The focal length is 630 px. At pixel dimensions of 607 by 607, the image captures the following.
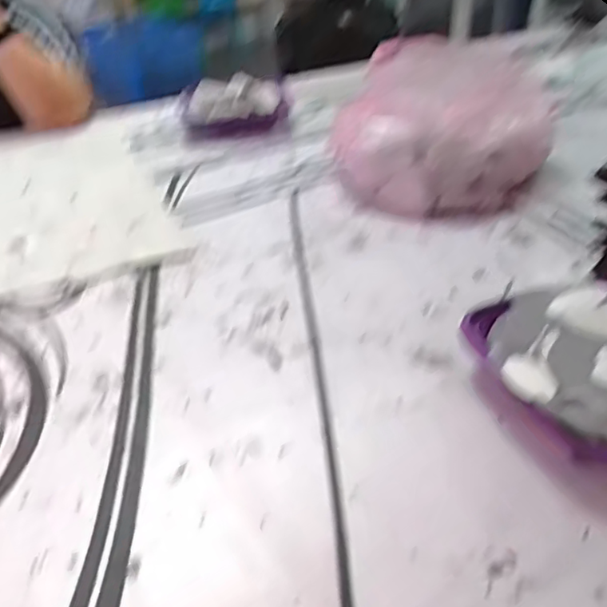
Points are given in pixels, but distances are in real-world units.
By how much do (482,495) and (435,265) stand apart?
30.0cm

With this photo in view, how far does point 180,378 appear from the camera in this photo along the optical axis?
542 millimetres

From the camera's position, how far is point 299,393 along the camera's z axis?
20.43 inches

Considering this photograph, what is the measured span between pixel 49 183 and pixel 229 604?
2.277ft

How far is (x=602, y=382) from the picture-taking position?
45.3 centimetres

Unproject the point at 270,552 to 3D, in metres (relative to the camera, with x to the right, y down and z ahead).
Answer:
(-0.021, 0.158, 0.398)

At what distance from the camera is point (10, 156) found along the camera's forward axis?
968mm

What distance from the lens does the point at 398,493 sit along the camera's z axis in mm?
450

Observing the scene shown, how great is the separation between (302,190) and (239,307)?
0.851 ft

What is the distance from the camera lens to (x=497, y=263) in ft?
2.23

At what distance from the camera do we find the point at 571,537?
40.8 centimetres

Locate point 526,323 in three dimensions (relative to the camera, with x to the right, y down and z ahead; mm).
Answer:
(178, 16, 498)

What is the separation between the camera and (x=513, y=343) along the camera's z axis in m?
0.50

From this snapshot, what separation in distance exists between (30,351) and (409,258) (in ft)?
1.30

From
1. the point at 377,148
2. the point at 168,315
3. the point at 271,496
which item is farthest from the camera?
the point at 377,148

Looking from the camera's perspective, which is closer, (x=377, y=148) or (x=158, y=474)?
(x=158, y=474)

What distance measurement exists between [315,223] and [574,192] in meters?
0.31

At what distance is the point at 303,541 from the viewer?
15.91 inches

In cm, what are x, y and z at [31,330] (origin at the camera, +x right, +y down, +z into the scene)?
(-26.1, 2.6, 60.2)

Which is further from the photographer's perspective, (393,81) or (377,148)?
(393,81)

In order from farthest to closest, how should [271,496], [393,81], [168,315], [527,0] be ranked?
1. [527,0]
2. [393,81]
3. [168,315]
4. [271,496]

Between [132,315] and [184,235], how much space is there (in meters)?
0.15

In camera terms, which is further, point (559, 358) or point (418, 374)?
point (418, 374)
